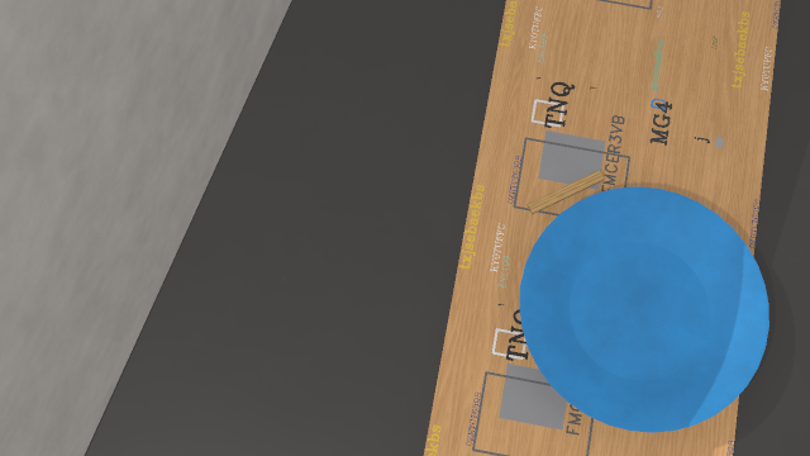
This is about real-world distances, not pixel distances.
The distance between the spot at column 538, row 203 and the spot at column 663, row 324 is 15 centimetres.
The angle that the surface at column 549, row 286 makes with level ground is 25 degrees.
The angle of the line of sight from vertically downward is 16 degrees.
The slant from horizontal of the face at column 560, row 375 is 25 degrees.
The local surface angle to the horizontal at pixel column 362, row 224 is 0 degrees.
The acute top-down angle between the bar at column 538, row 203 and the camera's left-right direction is 26 degrees.
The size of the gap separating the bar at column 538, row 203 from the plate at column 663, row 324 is 2 centimetres.
